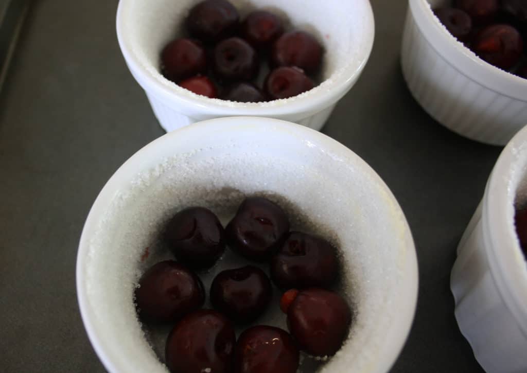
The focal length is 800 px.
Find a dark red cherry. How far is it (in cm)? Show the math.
Location: (168, 292)
Opposite edges: (137, 303), (200, 281)
Span in pixels = √((200 − 137)² + (303 − 281)²) = 67 px
Actual span ≈ 2.2 cm
Distance from the camera = focal length × actual span / span in pixels = 800 × 2.2 / 67 = 26.3 cm
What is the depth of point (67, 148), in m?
0.322
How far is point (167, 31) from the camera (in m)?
0.325
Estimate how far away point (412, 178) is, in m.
0.322
